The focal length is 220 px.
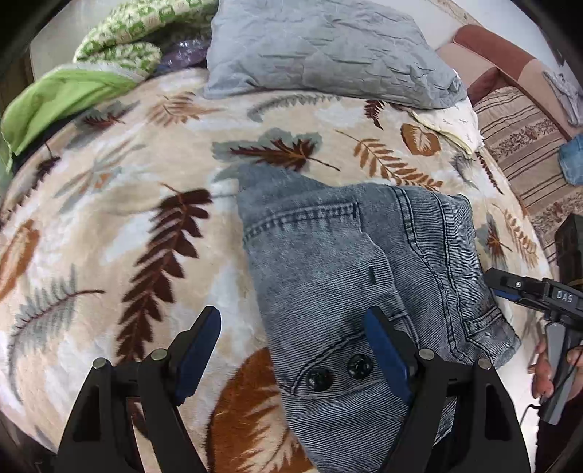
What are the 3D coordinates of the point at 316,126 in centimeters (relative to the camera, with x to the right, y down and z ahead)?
(4.1, -19.8, 31.9)

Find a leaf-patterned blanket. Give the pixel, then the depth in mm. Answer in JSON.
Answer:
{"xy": [127, 203], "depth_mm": 185}

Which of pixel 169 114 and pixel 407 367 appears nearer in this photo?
pixel 407 367

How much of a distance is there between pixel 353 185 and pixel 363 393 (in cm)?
14.4

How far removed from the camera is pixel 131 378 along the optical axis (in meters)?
0.056

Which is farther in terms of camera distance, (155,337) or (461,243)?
(461,243)

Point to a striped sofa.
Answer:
[521,145]

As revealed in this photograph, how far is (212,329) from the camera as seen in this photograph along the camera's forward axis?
99 mm

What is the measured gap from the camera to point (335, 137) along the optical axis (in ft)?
1.018

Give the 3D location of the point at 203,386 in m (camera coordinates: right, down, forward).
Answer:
(-0.062, 0.096, 0.129)

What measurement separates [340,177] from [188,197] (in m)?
0.175

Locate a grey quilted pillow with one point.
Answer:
[321, 50]

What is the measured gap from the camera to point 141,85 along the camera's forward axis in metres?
0.318

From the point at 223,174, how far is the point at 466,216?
0.873 ft

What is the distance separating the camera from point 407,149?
1.116ft

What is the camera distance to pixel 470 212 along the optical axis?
0.598 ft

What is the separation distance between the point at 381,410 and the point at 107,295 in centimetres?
21.9

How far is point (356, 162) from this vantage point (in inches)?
11.19

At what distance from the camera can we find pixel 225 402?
0.414ft

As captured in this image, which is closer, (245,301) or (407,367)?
(407,367)
